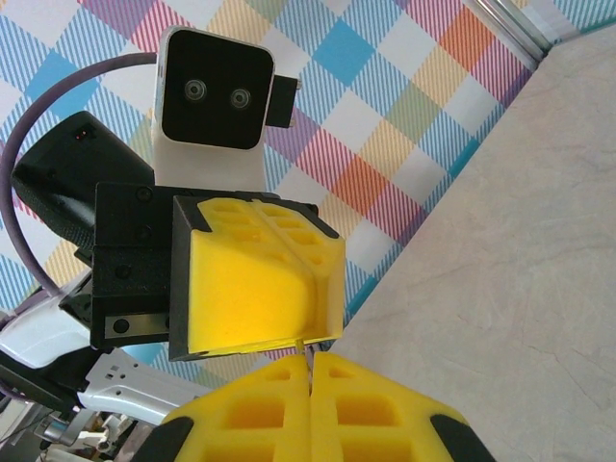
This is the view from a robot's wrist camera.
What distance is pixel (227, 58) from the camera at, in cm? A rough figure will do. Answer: Close to 14 centimeters.
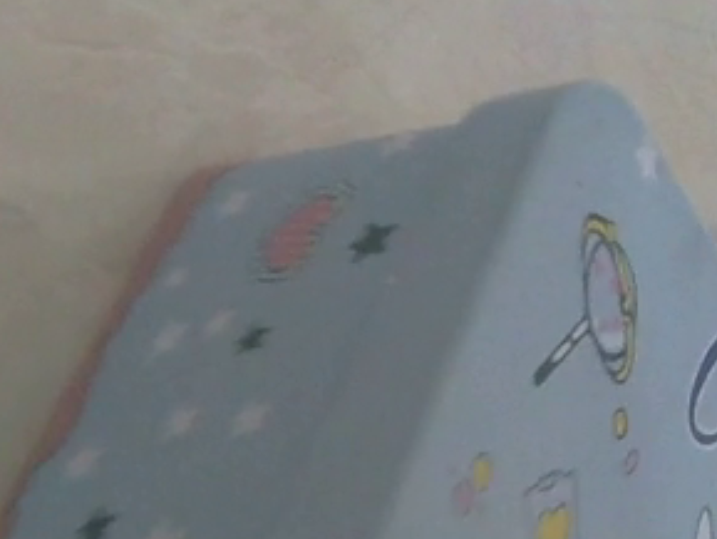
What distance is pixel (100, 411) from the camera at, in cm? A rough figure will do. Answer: Close to 15 centimeters.
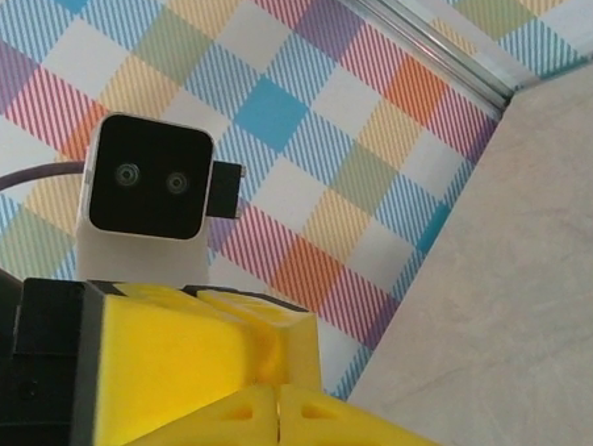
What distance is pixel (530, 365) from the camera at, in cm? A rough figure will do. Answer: Close to 47 centimeters.
